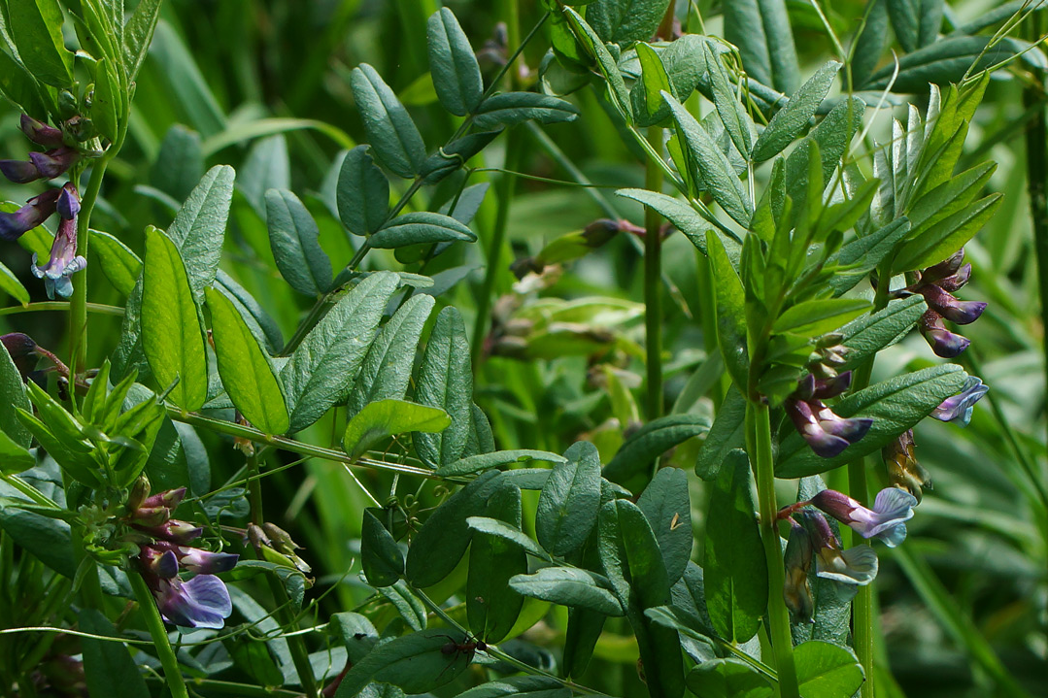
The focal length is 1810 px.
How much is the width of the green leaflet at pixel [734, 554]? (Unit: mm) About 7 millimetres.
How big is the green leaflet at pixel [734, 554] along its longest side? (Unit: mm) Roughly 24 millimetres at its longest.
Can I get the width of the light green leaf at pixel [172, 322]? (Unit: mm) 7 millimetres
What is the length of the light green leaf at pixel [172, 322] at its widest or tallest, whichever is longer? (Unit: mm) Roughly 24 millimetres.
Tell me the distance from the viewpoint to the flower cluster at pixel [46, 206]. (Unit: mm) That's 250 millimetres.
